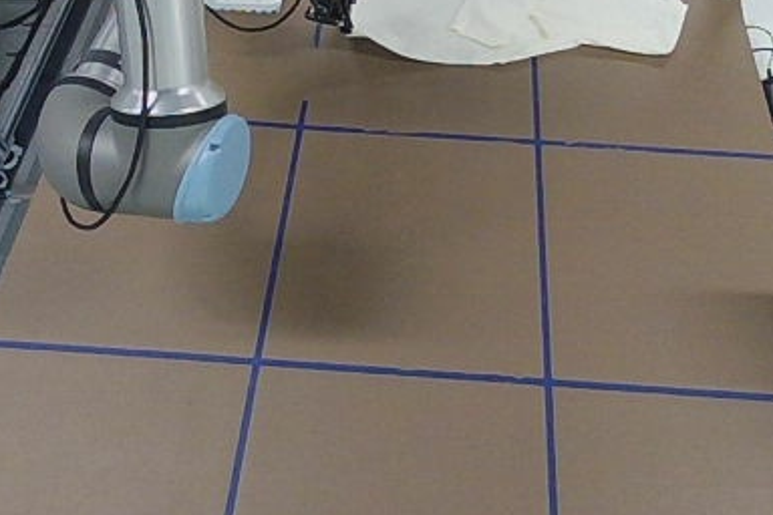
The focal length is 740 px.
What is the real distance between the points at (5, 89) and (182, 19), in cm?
178.3
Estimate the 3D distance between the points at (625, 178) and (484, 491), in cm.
53.5
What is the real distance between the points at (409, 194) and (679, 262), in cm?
42.1
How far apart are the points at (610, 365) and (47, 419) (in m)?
0.759
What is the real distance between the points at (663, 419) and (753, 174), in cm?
44.7
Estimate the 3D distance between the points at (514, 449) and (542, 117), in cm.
54.9
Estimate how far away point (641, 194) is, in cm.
118.1
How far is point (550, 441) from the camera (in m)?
0.963
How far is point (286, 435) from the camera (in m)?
0.968
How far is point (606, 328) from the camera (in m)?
1.053
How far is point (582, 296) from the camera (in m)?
1.080
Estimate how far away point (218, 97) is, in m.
0.763
